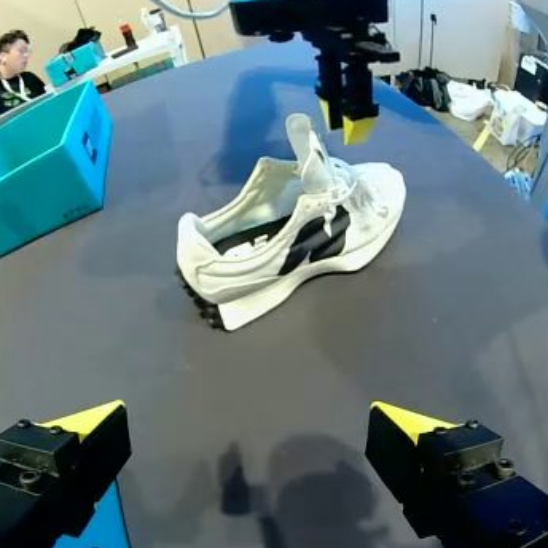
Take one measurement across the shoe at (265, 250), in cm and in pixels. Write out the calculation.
Physical size ≈ 23.0 cm
Endpoints: (200, 313), (355, 164)
Apparent size = sqrt((355 - 200)^2 + (313 - 164)^2) = 215 px
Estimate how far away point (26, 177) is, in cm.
42.1
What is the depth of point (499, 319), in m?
0.297
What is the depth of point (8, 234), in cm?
48.5
